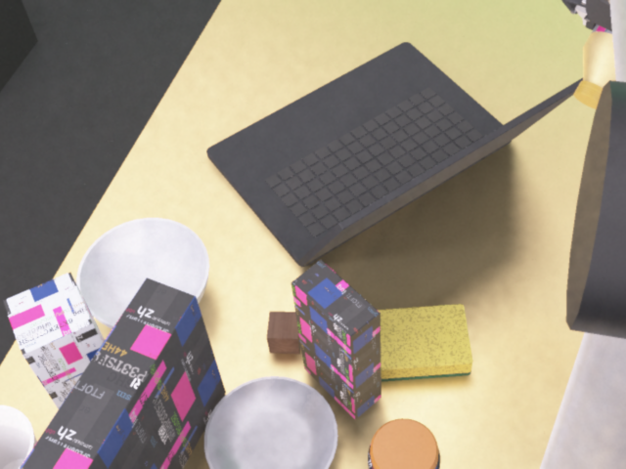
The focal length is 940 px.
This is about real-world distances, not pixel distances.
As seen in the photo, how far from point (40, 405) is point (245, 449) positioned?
0.236 meters

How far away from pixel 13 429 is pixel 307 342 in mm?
310

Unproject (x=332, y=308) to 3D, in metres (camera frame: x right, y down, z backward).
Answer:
(0.018, 0.069, -0.874)

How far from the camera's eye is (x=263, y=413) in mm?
1005

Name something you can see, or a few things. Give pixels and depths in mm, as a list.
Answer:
- box (55, 333): 858 mm
- bowl (139, 260): 1121 mm
- sponge (424, 343): 1013 mm

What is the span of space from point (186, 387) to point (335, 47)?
608mm

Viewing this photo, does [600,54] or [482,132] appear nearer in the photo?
[600,54]

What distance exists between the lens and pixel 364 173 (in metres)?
1.178

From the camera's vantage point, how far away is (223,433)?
0.987 meters

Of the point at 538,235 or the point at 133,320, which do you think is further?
the point at 538,235

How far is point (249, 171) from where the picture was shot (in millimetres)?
1193

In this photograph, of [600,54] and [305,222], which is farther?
[305,222]

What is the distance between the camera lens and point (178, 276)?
1.114m

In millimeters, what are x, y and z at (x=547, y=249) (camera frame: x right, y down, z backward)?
(277, 18, -1109)

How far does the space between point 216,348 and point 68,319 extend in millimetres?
232

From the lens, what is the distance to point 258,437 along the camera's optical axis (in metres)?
0.990

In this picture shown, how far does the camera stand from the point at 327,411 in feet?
3.218

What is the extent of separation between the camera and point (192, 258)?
110.2 centimetres
